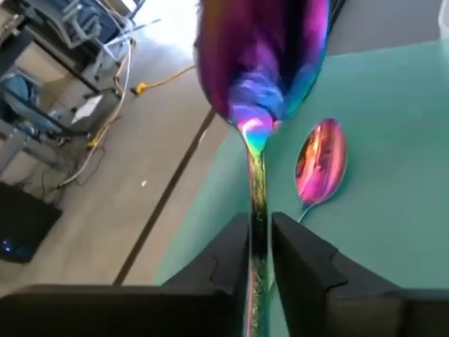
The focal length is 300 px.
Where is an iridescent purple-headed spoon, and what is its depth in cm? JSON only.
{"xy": [322, 162], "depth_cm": 22.1}
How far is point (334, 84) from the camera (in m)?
0.23
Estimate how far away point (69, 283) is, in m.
1.87
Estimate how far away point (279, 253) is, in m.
0.09
